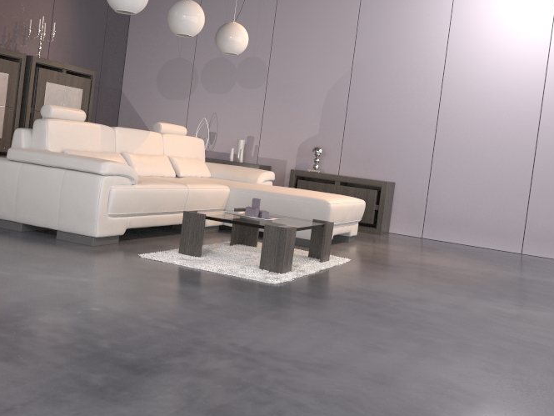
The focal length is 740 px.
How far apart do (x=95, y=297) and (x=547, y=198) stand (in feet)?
18.4

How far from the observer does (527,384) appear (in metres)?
2.71

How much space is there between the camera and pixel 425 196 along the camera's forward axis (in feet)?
26.1

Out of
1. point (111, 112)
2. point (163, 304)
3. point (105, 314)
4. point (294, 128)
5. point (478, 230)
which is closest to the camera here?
point (105, 314)

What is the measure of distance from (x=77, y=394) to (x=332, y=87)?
21.9 ft

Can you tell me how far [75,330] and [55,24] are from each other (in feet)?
20.2

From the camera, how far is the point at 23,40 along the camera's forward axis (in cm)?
754

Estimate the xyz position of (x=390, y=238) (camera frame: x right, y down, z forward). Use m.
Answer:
(1.13, 0.30, 7.46)

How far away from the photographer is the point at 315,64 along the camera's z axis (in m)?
8.36

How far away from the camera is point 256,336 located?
113 inches

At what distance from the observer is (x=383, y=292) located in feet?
13.9

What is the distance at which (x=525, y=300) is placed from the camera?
463 centimetres

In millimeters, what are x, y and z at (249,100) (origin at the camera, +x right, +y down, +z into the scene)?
(-325, -1270, 8667)

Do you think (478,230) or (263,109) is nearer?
(478,230)

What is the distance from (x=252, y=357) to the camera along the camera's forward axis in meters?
2.57

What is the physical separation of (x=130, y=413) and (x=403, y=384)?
993mm

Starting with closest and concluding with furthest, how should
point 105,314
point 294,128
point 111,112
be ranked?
1. point 105,314
2. point 294,128
3. point 111,112

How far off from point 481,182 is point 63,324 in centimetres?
589

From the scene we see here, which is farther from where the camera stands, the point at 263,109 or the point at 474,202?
the point at 263,109

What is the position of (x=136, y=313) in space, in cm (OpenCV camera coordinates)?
(-57, 42, 297)

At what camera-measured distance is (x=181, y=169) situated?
6.35m

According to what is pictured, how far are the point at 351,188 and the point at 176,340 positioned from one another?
533 centimetres

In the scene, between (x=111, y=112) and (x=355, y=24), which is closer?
(x=355, y=24)
